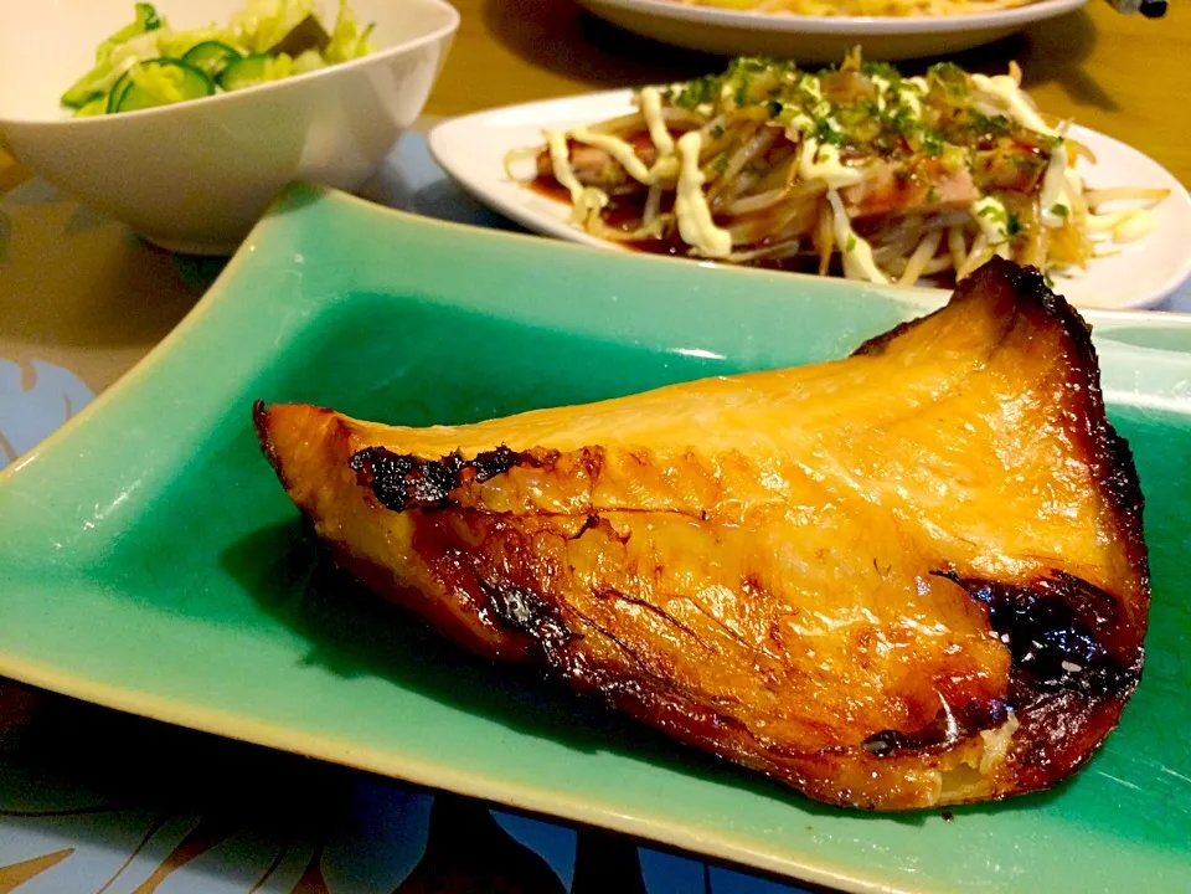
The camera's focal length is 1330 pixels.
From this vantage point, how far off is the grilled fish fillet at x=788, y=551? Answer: 0.252 meters.
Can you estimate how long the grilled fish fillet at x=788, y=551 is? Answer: 0.165 meters.
